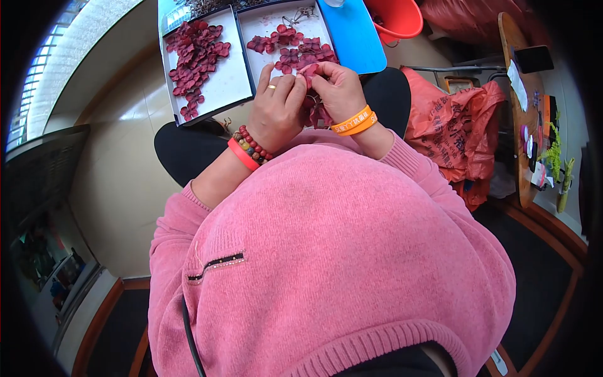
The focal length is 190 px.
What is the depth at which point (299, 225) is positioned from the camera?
5.94 inches

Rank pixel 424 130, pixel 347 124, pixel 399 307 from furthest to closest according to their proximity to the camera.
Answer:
pixel 424 130
pixel 347 124
pixel 399 307

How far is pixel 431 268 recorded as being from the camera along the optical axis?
4.45 inches

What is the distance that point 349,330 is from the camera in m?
0.099

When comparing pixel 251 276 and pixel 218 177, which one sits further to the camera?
pixel 218 177

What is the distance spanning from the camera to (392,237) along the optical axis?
0.134m

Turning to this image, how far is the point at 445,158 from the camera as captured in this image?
599 mm

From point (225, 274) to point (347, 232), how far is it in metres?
0.095

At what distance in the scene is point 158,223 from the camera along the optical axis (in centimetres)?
24.4

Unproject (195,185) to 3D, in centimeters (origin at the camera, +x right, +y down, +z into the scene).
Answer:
(-16.1, -0.9, 26.6)

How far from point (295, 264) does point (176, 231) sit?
20.6 centimetres

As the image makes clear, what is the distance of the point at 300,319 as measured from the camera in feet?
0.356

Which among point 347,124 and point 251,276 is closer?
point 251,276

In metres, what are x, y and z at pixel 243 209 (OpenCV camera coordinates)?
(-0.047, 0.015, 0.156)

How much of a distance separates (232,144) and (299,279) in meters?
0.213

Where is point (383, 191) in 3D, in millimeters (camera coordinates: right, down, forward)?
(70, 0, 151)

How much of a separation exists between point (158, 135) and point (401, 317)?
0.617m

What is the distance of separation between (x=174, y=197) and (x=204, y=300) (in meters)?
0.195

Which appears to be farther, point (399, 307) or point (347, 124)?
point (347, 124)

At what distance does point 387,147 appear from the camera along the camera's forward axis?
0.777ft

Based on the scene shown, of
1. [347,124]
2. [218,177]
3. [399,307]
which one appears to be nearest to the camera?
[399,307]

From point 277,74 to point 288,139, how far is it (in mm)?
251

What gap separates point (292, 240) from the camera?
0.144 metres
